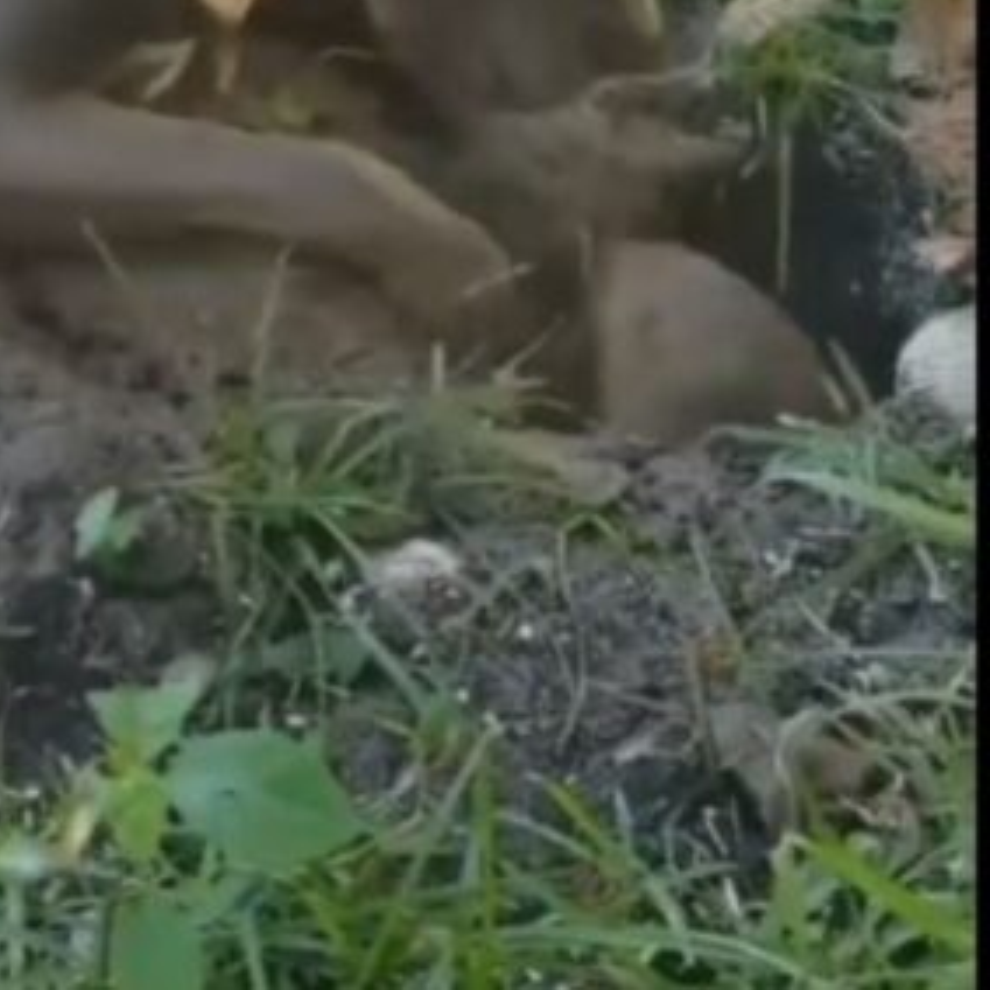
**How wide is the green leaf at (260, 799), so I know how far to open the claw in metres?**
Around 0.04 metres, I'd say.

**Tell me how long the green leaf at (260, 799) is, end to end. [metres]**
I'd say 0.06 metres.

